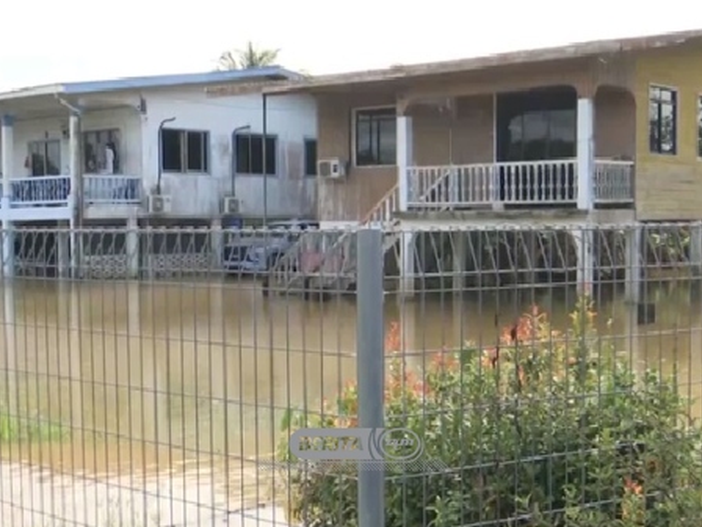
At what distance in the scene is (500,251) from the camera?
3471 millimetres

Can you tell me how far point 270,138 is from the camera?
3163 cm

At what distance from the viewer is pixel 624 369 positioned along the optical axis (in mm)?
4120

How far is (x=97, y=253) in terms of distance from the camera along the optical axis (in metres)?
4.23

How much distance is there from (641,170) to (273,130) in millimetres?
13347

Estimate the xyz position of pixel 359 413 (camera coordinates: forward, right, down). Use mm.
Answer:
(3083, 26, 446)

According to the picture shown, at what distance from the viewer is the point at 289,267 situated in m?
3.47

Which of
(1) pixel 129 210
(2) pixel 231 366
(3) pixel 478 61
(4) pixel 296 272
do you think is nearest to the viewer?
(4) pixel 296 272

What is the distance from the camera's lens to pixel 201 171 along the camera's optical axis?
99.5ft

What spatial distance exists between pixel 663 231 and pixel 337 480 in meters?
1.49

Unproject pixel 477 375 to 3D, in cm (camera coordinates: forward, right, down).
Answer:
(375, 46, 41)

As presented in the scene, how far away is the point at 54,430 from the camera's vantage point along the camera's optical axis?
16.7ft

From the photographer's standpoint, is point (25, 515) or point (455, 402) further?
point (25, 515)

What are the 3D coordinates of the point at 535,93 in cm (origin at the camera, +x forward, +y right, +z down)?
(2330, 415, -383)

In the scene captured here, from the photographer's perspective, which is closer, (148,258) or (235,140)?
(148,258)

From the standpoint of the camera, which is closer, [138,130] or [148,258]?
[148,258]

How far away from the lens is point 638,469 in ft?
12.0

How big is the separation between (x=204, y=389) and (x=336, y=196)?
22.1 meters

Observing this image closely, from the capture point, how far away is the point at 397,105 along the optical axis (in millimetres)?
24334

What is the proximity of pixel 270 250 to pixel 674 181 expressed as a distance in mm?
20314

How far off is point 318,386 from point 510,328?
116 centimetres

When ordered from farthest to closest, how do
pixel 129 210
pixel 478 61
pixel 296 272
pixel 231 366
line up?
pixel 129 210 → pixel 478 61 → pixel 231 366 → pixel 296 272

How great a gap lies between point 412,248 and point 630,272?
2.77ft
